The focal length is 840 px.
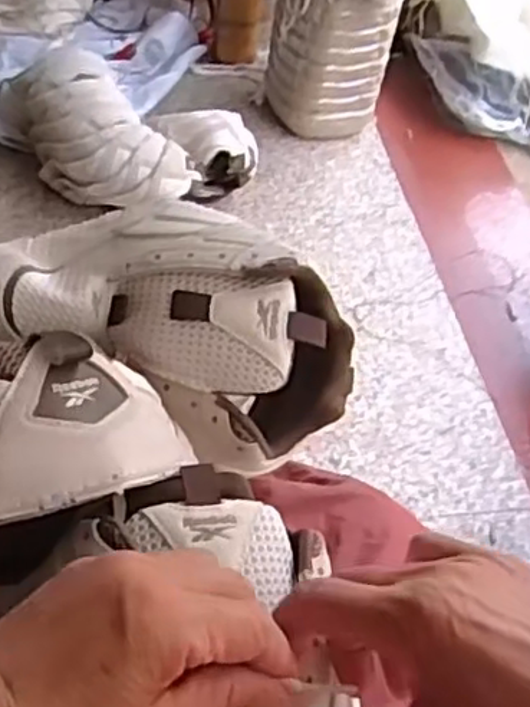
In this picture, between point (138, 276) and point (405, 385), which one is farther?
point (405, 385)

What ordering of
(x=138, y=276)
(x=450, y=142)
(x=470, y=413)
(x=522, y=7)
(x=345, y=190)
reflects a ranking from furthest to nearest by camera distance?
(x=522, y=7) > (x=450, y=142) > (x=345, y=190) > (x=470, y=413) > (x=138, y=276)

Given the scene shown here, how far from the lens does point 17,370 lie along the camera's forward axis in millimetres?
344

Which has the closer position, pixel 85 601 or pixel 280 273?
pixel 85 601

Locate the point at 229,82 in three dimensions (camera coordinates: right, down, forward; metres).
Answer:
(-0.071, -0.522, 1.665)

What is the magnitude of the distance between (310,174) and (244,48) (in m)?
0.372

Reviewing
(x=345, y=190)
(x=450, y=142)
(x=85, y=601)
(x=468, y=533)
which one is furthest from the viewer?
(x=450, y=142)

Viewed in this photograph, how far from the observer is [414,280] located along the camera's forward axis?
129.7 centimetres

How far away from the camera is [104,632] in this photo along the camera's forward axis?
0.803 feet

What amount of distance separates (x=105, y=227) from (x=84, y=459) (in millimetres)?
163

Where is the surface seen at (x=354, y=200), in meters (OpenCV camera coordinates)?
(0.148, -0.254, 1.433)

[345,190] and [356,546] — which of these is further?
[345,190]

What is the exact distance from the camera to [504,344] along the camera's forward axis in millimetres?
1227

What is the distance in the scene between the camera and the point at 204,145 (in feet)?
4.258

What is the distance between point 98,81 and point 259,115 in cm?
36.9

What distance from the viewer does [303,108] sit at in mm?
1491

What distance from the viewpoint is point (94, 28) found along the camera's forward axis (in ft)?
5.408

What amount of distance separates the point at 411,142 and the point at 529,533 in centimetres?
82.1

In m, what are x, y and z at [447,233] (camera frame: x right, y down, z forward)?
(0.297, -0.194, 1.404)

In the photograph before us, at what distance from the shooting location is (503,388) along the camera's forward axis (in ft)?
3.853

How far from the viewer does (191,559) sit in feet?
0.972

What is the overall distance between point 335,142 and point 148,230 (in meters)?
1.144

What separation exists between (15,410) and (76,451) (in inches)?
1.17
